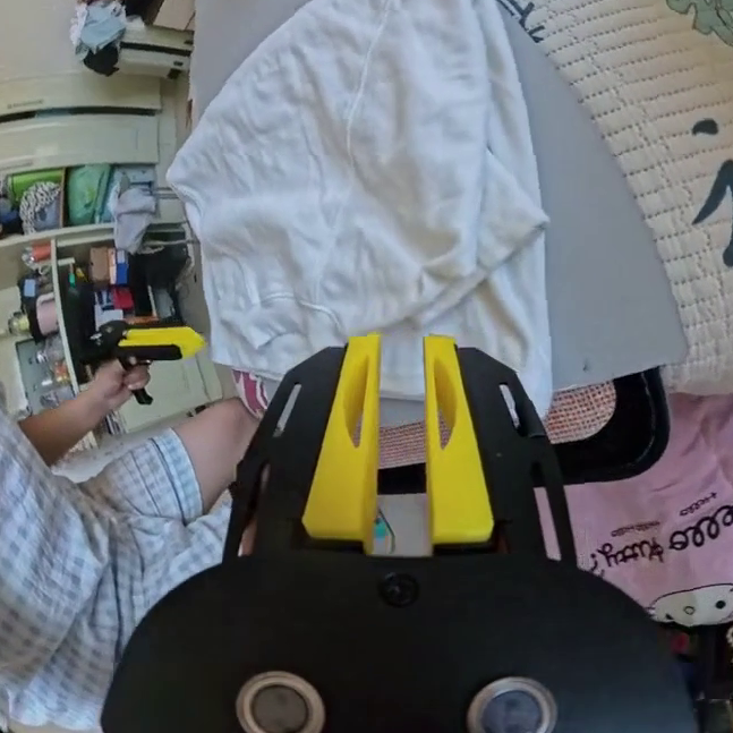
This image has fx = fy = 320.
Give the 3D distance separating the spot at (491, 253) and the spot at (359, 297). Just about 0.113 m.
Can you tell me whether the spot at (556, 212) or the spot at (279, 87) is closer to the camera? The nearer one is the spot at (556, 212).
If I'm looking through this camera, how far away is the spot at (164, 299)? Close to 2.196 m.
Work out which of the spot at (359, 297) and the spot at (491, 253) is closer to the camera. The spot at (491, 253) is closer.
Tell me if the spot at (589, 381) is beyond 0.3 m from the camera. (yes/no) No
